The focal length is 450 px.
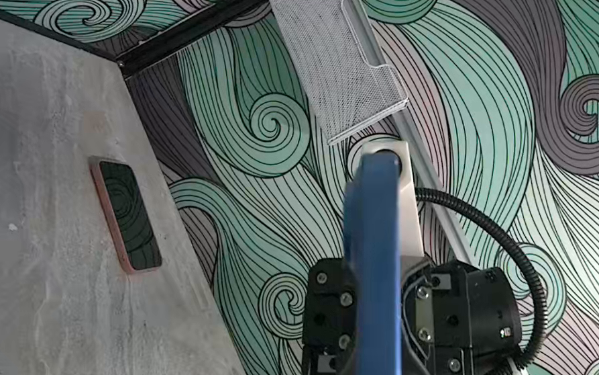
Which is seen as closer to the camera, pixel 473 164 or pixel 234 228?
pixel 473 164

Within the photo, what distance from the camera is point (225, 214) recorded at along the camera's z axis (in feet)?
2.88

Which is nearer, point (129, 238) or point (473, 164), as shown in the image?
point (129, 238)

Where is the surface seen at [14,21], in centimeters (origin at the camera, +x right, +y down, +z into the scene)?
(-37.9, -21.5, 66.9)

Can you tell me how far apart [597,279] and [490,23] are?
45.6cm

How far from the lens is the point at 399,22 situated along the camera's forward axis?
2.573ft

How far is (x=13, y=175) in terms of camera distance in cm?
53.2

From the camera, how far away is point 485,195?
760 mm

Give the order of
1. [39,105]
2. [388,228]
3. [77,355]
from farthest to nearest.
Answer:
[39,105] > [77,355] > [388,228]

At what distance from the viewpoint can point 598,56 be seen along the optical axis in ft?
2.30

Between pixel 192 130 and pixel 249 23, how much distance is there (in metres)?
0.22

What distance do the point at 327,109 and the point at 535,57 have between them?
383 millimetres

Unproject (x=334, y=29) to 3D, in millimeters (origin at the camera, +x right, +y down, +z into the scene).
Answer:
(60, -243, 723)

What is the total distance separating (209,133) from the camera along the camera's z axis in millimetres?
879

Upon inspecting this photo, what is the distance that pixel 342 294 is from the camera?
280mm

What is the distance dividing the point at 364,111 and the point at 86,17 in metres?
0.45

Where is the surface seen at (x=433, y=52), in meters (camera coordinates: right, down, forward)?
(0.244, -0.228, 0.772)

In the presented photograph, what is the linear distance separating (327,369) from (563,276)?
62.9 cm

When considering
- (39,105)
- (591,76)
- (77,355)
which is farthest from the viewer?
(591,76)

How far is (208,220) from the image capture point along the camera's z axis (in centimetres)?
88.4

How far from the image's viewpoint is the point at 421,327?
255 mm

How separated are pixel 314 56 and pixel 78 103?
13.50 inches

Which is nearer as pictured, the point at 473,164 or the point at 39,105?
the point at 39,105
